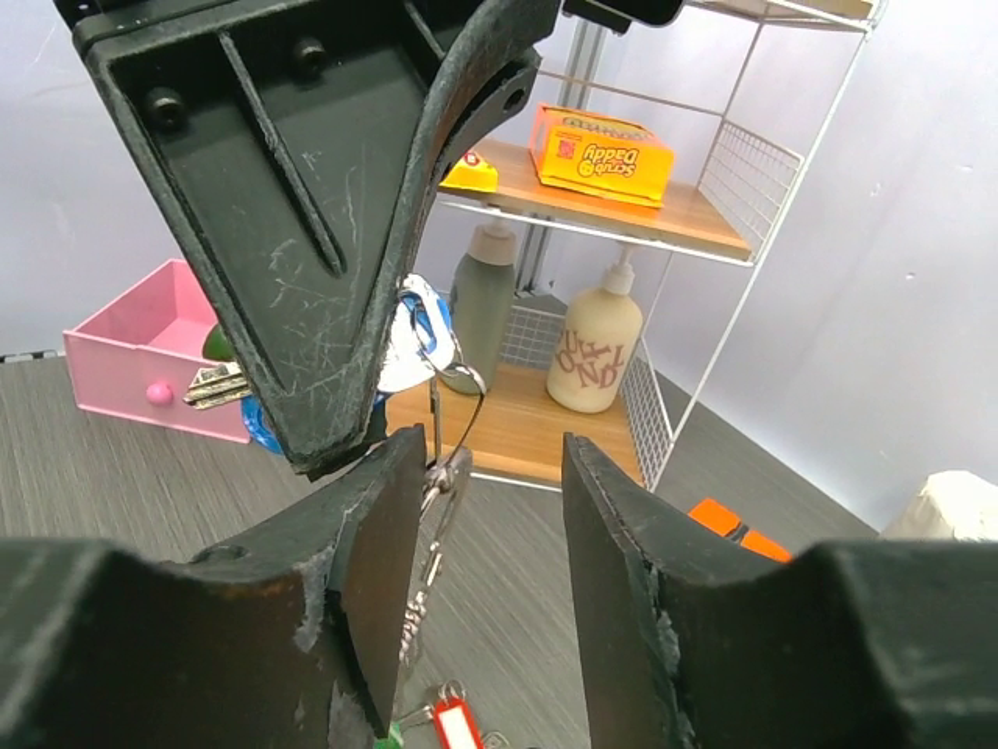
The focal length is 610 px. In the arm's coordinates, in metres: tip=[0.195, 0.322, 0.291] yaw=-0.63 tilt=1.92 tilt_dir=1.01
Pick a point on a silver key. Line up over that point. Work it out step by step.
Silver key: pixel (215, 386)
Going straight down, the gripper lands: below the picture
Offset right in the picture ≈ -0.057 m
Offset up in the picture ≈ -0.020 m (as if seen from straight overhead; perspective puts the point's pixel above the landing spot)
Picture right, in the arm's axes = (cos(yaw), sin(yaw)) = (cos(-0.63), sin(-0.63)) = (0.808, -0.589)
Picture up, in the arm's axes = (-sin(yaw), cos(yaw)) = (0.589, 0.808)
Move = offset right × picture right + offset up × picture up = -0.057 × (0.808, -0.589) + (-0.020) × (0.589, 0.808) = (-0.058, 0.017) m
Goal = tip + move = (0.195, 0.322) + (-0.058, 0.017) = (0.137, 0.339) m
Length of the move = √((-0.058)² + 0.017²) = 0.060 m
Lined up before the move (within 0.02 m)? 0.060 ≥ 0.02, so no
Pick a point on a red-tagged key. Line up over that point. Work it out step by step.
Red-tagged key: pixel (452, 713)
Going straight down, the gripper lands: below the picture
Offset right in the picture ≈ 0.029 m
Offset up in the picture ≈ 0.093 m
Picture right, in the arm's axes = (cos(yaw), sin(yaw)) = (cos(-0.63), sin(-0.63)) = (0.808, -0.589)
Picture up, in the arm's axes = (-sin(yaw), cos(yaw)) = (0.589, 0.808)
Move = offset right × picture right + offset up × picture up = 0.029 × (0.808, -0.589) + 0.093 × (0.589, 0.808) = (0.078, 0.058) m
Goal = tip + move = (0.195, 0.322) + (0.078, 0.058) = (0.273, 0.380) m
Length of the move = √(0.078² + 0.058²) = 0.097 m
Lined up before the move (within 0.02 m)? 0.097 ≥ 0.02, so no
